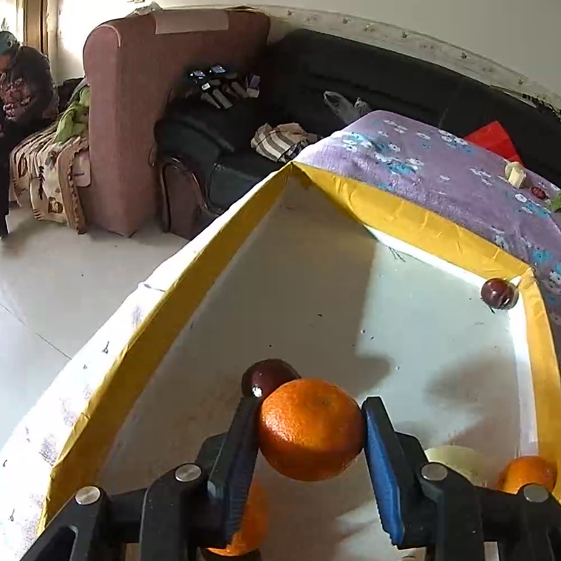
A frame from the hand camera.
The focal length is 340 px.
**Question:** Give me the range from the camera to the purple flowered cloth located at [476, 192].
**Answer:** 42.4 cm

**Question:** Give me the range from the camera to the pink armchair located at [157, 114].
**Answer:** 99.0 cm

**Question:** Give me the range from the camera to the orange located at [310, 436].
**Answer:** 9.3 cm

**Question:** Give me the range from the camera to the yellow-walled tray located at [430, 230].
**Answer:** 26.2 cm

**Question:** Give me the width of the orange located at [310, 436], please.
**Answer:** 3.1 cm

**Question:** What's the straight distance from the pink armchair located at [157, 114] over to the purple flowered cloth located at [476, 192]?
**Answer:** 111.6 cm

